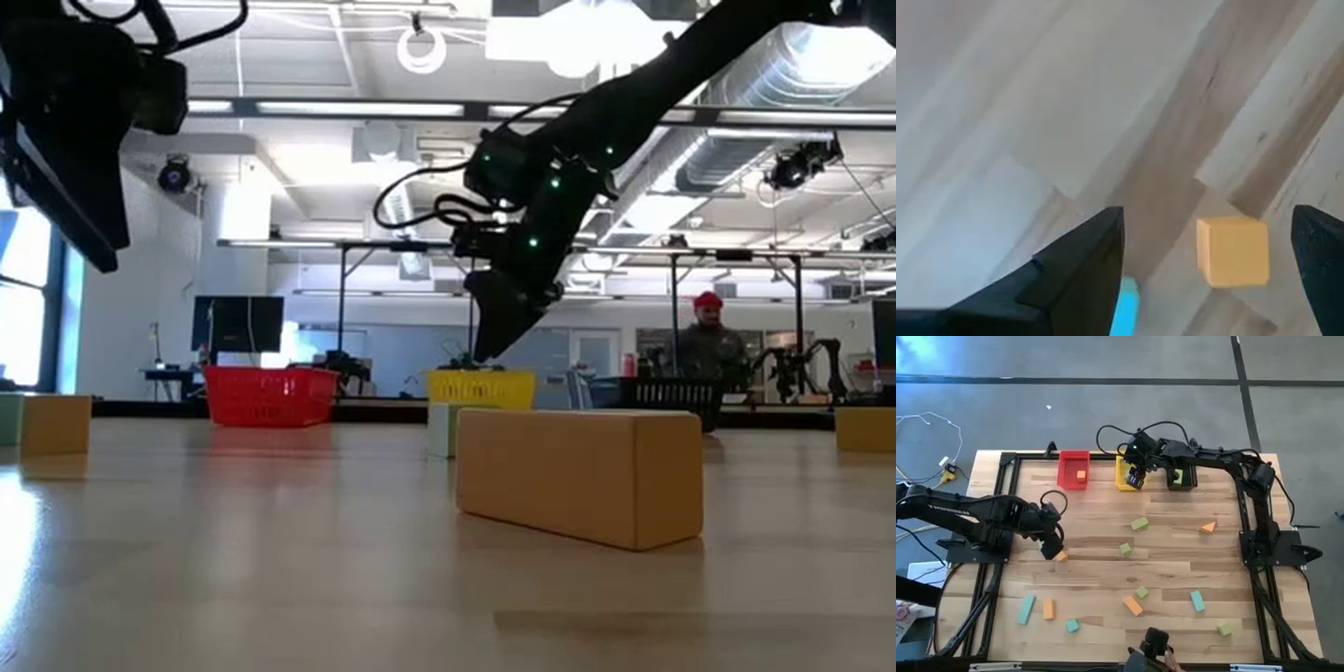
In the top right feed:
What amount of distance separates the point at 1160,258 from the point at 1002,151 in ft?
0.33

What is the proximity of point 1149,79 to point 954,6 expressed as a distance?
0.354 ft

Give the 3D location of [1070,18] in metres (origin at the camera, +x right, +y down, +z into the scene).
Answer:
(-0.026, -0.081, 0.222)

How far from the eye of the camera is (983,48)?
0.22 meters

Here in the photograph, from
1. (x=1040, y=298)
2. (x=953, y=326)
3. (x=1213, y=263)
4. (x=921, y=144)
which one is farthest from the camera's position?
(x=921, y=144)

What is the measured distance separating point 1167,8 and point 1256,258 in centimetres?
14.2

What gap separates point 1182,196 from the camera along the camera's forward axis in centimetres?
22.0

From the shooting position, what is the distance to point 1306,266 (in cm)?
9.2

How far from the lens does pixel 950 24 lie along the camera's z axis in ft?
0.73

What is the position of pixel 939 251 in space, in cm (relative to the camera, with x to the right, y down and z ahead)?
(-8.9, 4.1, 21.8)

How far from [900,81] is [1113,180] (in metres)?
0.12

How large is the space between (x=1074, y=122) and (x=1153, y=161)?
0.154 ft

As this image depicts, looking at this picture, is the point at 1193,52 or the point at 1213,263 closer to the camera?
the point at 1213,263

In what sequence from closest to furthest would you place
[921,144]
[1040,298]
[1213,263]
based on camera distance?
[1040,298]
[1213,263]
[921,144]

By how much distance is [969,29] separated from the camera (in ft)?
0.73

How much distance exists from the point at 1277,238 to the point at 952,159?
17.8 cm

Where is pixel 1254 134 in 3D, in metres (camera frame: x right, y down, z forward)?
(0.076, -0.019, 0.221)

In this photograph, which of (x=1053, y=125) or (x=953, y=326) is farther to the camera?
(x=1053, y=125)

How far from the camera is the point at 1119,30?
0.22 metres

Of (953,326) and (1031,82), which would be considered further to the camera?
(1031,82)

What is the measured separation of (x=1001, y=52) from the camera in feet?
0.73

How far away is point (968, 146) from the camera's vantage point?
220 millimetres

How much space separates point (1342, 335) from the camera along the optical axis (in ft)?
0.25
